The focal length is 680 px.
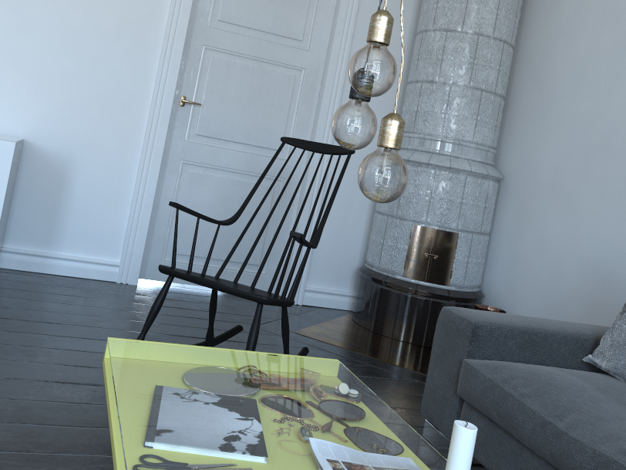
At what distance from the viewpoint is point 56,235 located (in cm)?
388

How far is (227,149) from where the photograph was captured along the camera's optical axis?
419 centimetres

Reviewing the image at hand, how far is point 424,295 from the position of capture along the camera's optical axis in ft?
13.0

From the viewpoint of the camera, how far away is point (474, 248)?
4.03 metres

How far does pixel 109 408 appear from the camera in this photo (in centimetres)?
137

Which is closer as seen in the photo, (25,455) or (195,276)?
(25,455)

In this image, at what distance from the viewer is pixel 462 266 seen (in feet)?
13.1

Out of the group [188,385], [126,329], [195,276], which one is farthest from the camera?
[188,385]

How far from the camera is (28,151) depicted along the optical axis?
3753mm

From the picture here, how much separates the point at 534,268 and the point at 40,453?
279 cm

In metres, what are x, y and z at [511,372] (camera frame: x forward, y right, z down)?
(2.21, 0.62, 0.42)

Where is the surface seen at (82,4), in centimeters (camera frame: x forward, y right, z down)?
(371, -132, -131)

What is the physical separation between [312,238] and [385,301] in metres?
1.22

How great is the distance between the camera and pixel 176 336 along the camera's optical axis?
3199 mm

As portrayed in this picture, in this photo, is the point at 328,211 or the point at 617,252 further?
the point at 617,252

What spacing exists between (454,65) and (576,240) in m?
1.18

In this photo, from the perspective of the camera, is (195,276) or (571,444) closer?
(571,444)

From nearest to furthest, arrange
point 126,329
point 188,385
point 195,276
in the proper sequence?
point 195,276, point 126,329, point 188,385

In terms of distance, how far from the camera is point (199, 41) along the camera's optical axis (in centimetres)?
402

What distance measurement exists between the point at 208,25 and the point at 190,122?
603 mm

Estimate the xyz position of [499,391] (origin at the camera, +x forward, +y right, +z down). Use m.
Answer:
(2.13, 0.56, 0.46)

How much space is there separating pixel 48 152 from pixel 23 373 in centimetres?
175

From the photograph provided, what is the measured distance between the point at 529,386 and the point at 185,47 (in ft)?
9.28
